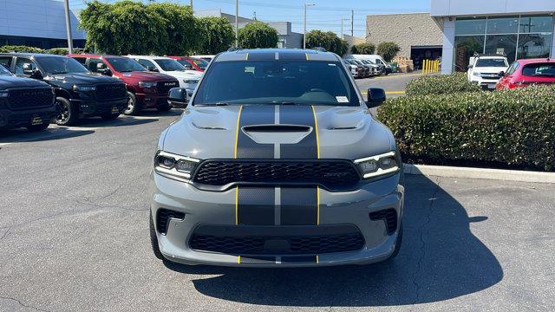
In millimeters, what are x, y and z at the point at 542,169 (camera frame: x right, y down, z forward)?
(3867, 196, 6875)

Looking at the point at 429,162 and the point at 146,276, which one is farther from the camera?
the point at 429,162

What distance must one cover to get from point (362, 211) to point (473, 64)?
2028cm

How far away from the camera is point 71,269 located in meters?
3.96

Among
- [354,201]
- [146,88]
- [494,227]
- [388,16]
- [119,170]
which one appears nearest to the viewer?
[354,201]

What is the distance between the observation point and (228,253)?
129 inches

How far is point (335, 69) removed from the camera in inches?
200

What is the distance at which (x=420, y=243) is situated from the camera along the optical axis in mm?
4527

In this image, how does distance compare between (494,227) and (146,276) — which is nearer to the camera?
(146,276)

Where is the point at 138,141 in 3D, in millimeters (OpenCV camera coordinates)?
(-2939, -302, 9945)

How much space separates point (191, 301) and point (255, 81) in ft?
7.65

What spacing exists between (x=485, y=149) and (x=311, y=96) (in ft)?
11.4

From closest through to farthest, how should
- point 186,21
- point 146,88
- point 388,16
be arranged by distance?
1. point 146,88
2. point 186,21
3. point 388,16

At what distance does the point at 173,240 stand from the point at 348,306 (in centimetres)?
134

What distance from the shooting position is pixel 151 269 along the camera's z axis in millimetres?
3943

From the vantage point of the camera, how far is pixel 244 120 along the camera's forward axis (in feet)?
12.4

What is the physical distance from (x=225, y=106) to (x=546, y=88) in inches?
250

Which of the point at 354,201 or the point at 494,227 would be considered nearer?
the point at 354,201

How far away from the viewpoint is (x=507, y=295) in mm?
3559

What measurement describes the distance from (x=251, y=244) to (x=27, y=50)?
2888 centimetres

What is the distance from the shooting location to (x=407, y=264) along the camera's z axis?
4055 mm

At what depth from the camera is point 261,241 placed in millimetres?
3248

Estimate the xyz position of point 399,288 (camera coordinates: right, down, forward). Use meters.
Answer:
(0.95, 1.03, 3.66)
